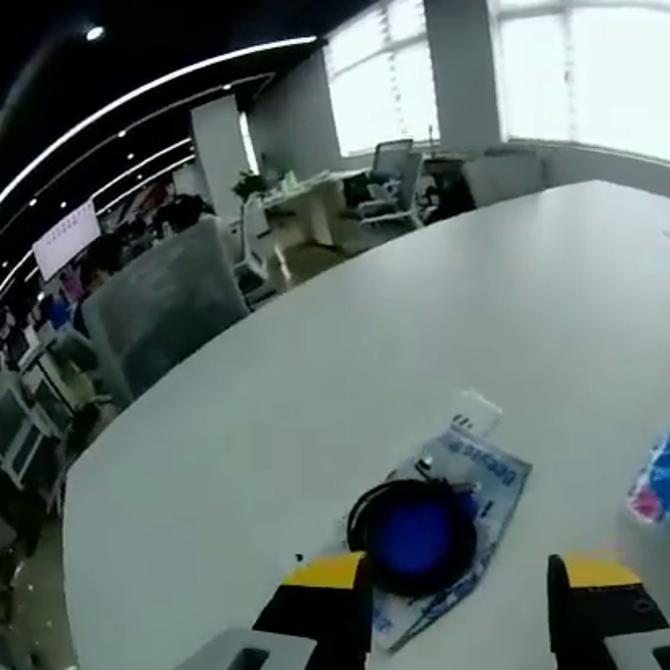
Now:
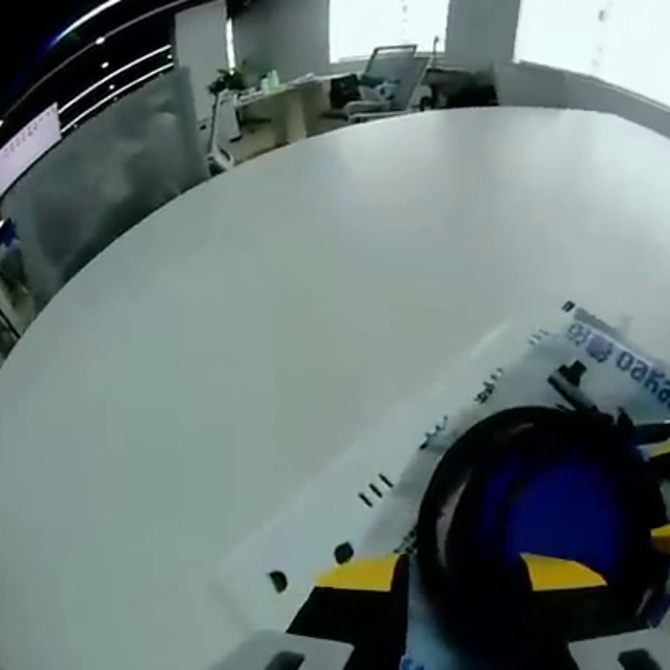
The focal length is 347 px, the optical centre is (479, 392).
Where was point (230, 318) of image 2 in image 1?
[294, 428]
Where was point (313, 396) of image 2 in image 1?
[340, 472]
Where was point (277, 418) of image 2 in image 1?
[322, 482]
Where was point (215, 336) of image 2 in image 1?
[286, 439]
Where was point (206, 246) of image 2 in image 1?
[269, 375]
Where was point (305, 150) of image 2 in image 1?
[329, 289]
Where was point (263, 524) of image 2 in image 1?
[313, 529]
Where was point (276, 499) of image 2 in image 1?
[320, 518]
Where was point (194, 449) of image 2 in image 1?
[278, 497]
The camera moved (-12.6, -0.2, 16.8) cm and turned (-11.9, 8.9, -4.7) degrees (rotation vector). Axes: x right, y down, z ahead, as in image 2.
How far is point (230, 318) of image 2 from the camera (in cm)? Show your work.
Same point in image 1: (294, 428)
Lens distortion: too large to triangulate
Estimated depth ≈ 20.7 cm
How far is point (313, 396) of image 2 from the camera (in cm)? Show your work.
Same point in image 1: (340, 472)
Lens distortion: too large to triangulate
Estimated depth ≈ 17.8 cm
